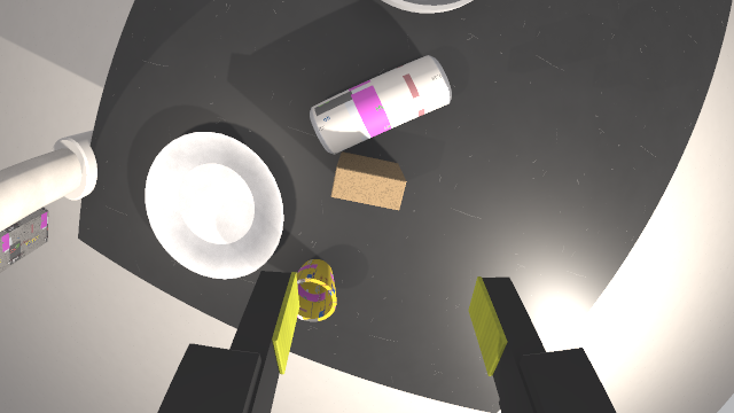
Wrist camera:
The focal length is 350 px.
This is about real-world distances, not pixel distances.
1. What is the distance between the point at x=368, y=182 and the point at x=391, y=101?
Roughly 8 centimetres.
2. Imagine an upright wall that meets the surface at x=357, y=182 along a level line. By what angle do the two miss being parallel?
Roughly 90°.
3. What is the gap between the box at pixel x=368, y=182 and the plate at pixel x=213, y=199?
Roughly 6 centimetres.
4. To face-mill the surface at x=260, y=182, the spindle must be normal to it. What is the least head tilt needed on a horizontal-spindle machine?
Roughly 62°.
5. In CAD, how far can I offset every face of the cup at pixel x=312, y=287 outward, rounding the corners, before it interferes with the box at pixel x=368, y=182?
Roughly 10 centimetres.
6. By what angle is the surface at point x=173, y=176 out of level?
Roughly 25°.
